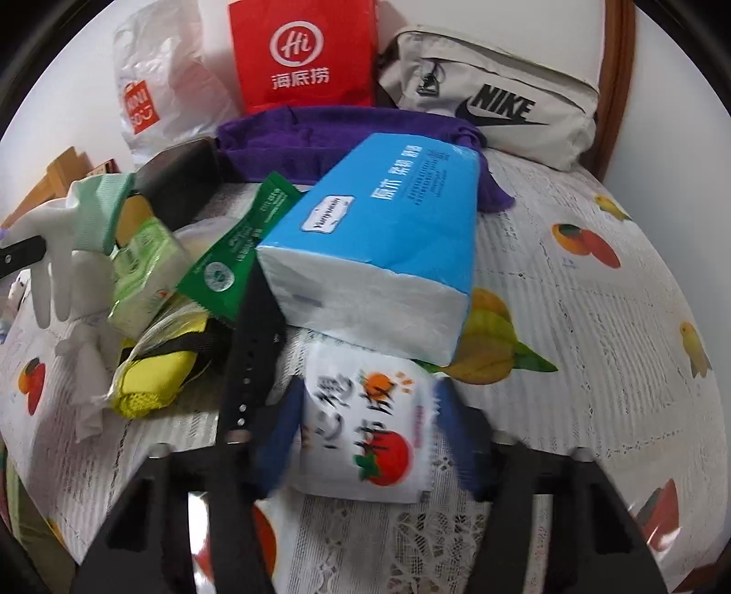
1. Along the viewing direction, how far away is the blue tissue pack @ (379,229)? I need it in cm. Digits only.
10.6
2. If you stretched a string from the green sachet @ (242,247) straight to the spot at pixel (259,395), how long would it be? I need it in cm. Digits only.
8.2
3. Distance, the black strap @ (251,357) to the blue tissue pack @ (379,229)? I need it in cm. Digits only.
7.9
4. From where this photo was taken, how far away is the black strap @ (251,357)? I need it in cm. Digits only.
11.9
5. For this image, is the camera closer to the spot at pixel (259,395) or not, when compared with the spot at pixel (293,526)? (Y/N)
N
